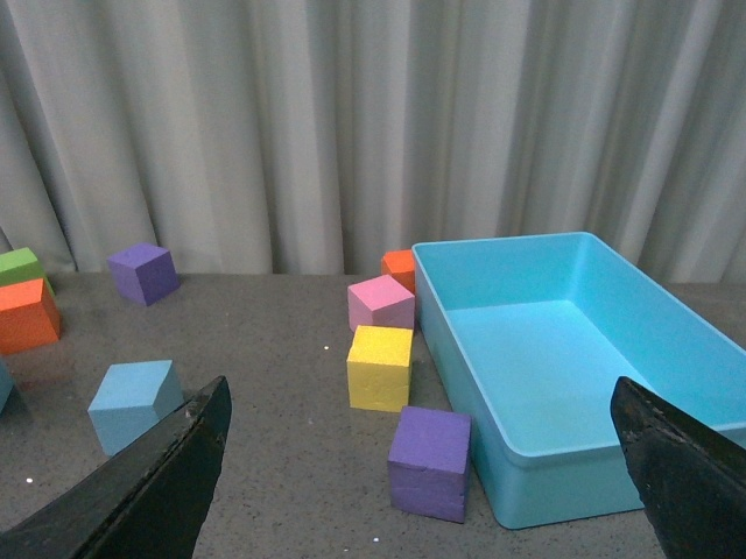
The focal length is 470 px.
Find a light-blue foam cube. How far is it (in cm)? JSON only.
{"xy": [138, 393], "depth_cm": 40.6}
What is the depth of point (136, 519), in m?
0.067
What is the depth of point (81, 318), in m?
0.618
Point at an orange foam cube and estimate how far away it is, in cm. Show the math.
Pixel: (29, 315)
Opposite edges: (30, 280), (30, 347)
Apparent span = 347 - 280 = 67 px
Real span ≈ 8.5 cm
Depth = focal length · real span / apparent span = 470 · 8.5 / 67 = 59.6 cm
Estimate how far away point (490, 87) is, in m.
0.592
